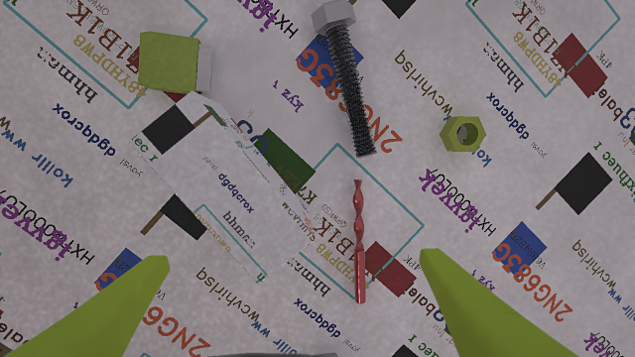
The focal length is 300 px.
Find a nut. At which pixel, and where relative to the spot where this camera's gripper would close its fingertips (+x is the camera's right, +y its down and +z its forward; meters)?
[471, 137], offset (0.125, -0.060, 0.123)

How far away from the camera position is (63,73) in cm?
20.2

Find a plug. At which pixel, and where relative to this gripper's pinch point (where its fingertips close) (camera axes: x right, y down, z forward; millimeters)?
(175, 63), offset (-86, -104, 94)

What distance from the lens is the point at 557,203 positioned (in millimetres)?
251

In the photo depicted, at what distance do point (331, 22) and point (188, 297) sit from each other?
0.729 ft

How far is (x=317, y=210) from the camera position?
0.761ft

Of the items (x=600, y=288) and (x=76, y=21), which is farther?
(x=600, y=288)

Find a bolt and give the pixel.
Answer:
(339, 44)

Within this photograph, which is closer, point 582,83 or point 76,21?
point 76,21

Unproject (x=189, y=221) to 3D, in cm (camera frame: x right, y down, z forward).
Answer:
(-9.5, 3.2, 22.4)

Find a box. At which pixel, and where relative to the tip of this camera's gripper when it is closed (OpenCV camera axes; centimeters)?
[226, 184], offset (-3.9, -2.5, 5.1)

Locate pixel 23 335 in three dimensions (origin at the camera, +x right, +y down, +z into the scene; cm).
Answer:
(-21.7, 11.6, 22.3)

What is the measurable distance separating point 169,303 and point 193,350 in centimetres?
4.3

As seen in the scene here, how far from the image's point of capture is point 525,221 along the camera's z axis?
0.250 metres

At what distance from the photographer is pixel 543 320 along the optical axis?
10.43 inches

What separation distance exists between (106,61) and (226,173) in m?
0.130

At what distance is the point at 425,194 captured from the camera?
23.9 cm

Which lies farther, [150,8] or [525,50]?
[525,50]

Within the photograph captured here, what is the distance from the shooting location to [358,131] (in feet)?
0.686

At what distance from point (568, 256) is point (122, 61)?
1.242 feet

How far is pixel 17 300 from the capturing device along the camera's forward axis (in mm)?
220
